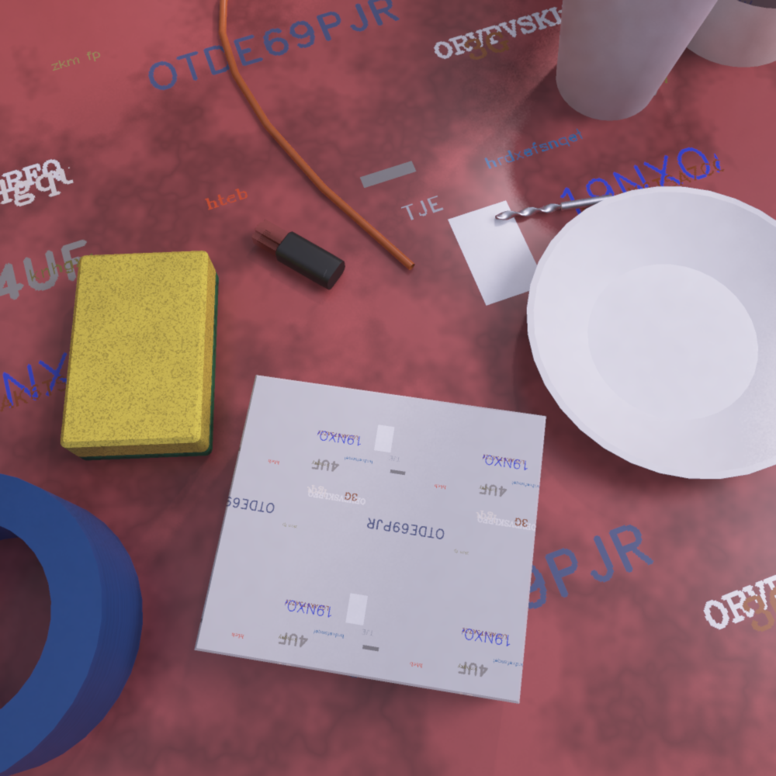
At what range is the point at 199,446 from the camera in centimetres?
33.7

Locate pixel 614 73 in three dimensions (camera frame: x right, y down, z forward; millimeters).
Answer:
(107, -149, 371)

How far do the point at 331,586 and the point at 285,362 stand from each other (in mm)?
118

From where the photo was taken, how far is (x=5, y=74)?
1.391ft

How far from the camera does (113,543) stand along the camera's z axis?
0.326 metres

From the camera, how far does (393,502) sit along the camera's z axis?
30.1 cm

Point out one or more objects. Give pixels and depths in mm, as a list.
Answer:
- plate [663,330]: 365 mm
- sponge [142,357]: 341 mm

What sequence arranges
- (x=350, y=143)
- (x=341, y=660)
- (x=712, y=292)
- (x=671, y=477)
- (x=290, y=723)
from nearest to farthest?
(x=341, y=660), (x=290, y=723), (x=671, y=477), (x=712, y=292), (x=350, y=143)

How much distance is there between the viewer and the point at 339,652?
0.929 feet

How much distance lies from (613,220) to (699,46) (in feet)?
0.422

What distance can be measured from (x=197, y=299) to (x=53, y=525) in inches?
4.50

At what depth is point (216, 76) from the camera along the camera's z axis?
422 mm

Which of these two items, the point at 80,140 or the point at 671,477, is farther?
the point at 80,140

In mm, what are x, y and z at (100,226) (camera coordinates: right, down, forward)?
(-144, -81, 392)

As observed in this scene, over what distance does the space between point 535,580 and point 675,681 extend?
0.068 m

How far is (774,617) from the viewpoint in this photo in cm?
32.6

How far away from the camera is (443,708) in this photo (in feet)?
1.038

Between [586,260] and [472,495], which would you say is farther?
[586,260]
